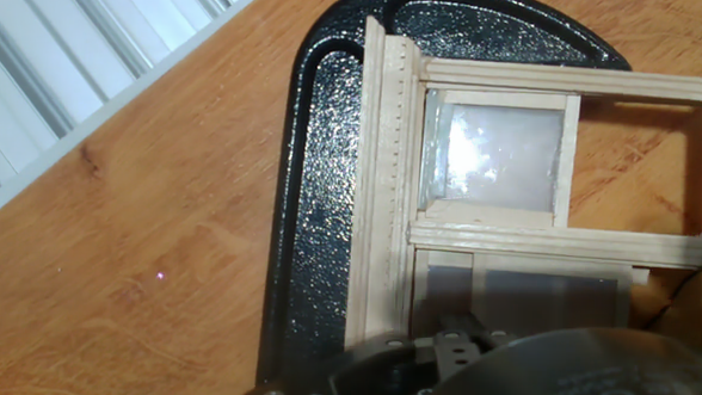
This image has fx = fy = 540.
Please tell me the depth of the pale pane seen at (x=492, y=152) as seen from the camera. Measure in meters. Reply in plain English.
The pale pane seen at (x=492, y=152) lies at roughly 0.213 metres from the camera.
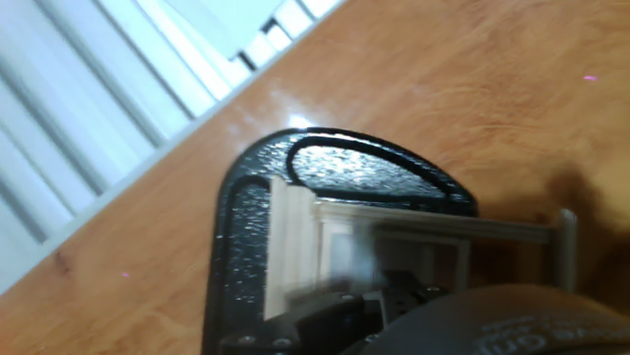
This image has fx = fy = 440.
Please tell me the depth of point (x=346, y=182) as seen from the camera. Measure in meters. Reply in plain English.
Point (x=346, y=182) lies at roughly 0.239 metres from the camera.
